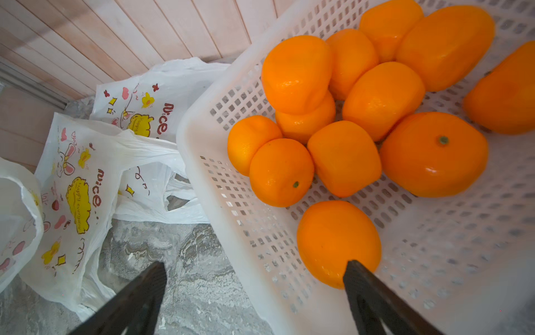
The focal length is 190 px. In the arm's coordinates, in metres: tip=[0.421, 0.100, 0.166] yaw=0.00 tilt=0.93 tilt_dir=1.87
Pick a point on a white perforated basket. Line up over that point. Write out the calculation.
White perforated basket: at (188, 139)
Going straight down, the gripper lands at: (295, 262)
Offset right in the picture ≈ -0.102 m
Offset up in the picture ≈ 0.116 m
Picture right, in the arm's axes = (cos(yaw), sin(yaw)) = (cos(0.00), sin(0.00)) = (1.000, 0.000)
Picture up, in the arm's axes = (-sin(yaw), cos(yaw)) = (0.000, 1.000)
Move = offset right · picture right + offset up · picture up = -0.102 · (1.000, 0.000) + 0.116 · (0.000, 1.000) = (-0.102, 0.116) m
New position = tip + move = (0.421, 0.100) + (-0.102, 0.116) = (0.319, 0.216) m
Distance to move = √((-0.102)² + 0.116²) = 0.154 m
Already lined up (within 0.02 m)? 0.154 ≥ 0.02, so no
